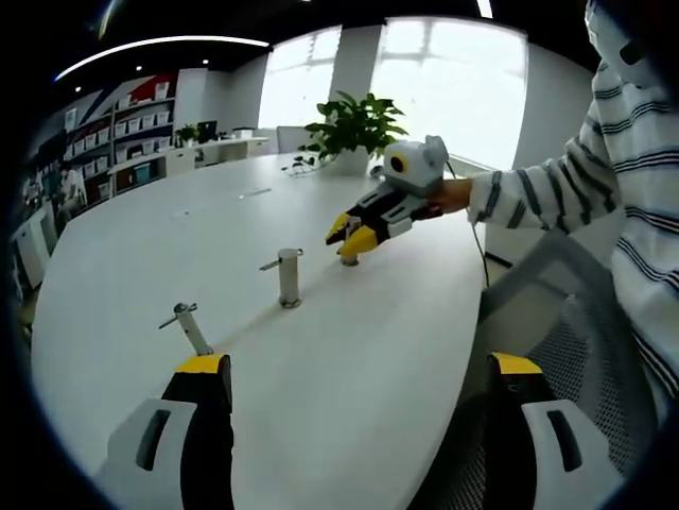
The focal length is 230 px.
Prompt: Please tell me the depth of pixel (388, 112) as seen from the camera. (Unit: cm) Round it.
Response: 75 cm

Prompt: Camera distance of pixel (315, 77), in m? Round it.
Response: 2.53 m

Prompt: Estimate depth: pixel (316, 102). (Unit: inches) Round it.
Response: 107 in

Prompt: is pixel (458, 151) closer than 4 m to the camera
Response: Yep

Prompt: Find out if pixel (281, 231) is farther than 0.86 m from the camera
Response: Nope

